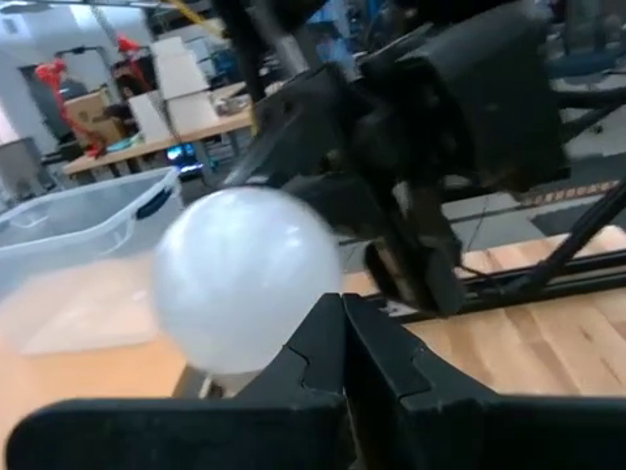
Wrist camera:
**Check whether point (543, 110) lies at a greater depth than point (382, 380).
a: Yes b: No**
a

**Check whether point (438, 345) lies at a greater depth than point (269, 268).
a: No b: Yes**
b

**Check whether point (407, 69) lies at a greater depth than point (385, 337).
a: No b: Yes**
b

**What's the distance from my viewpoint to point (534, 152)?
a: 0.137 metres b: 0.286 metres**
a

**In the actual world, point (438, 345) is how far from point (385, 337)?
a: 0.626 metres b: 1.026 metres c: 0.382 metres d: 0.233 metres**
a

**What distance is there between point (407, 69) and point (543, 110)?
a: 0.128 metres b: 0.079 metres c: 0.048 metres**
c

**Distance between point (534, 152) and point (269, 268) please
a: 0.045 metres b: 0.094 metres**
b

